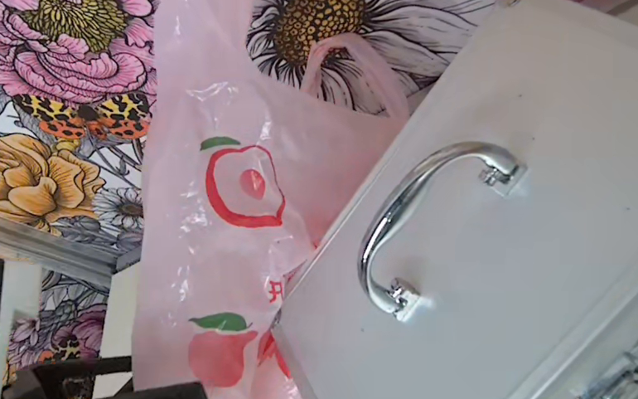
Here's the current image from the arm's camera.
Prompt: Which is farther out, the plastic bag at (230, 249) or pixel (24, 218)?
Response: pixel (24, 218)

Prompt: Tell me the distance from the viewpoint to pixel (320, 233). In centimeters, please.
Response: ~38.6 cm

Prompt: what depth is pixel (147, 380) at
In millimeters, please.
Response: ~355 mm

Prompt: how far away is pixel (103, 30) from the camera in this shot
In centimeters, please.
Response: ~50.1 cm

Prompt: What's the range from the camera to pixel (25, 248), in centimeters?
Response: ~81.9 cm

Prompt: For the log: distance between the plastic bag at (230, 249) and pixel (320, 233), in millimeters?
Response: ~62 mm

